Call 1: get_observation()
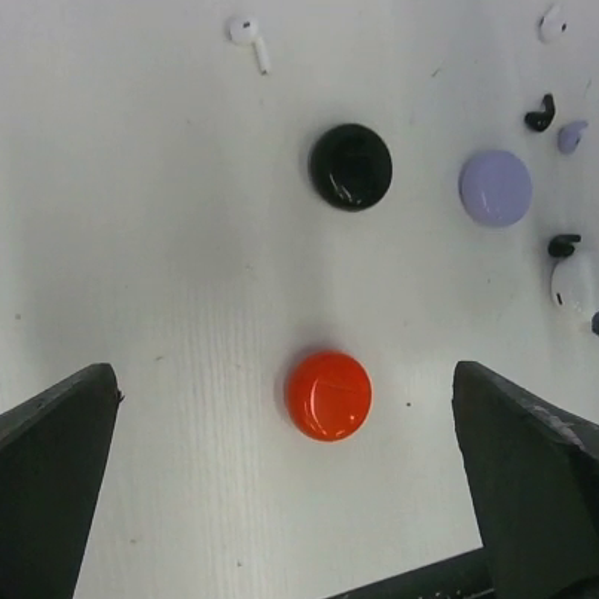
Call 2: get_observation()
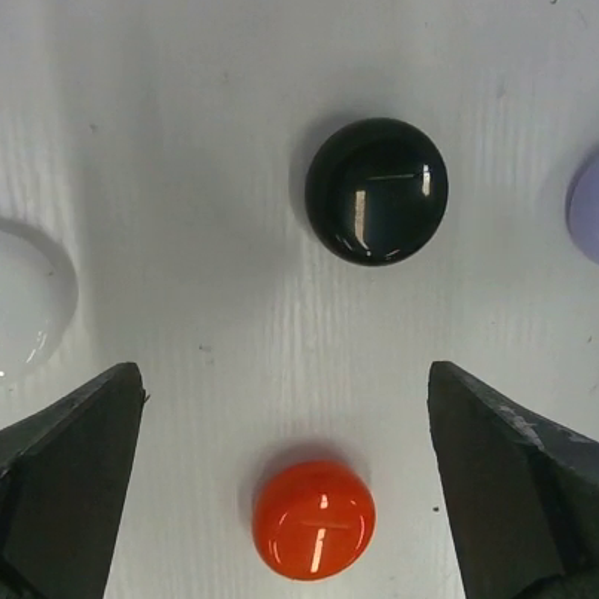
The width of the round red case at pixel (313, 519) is 4.8 centimeters.
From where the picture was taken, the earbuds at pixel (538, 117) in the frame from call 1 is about 38.9 centimeters away.
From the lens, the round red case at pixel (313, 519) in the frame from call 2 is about 21.7 centimeters away.
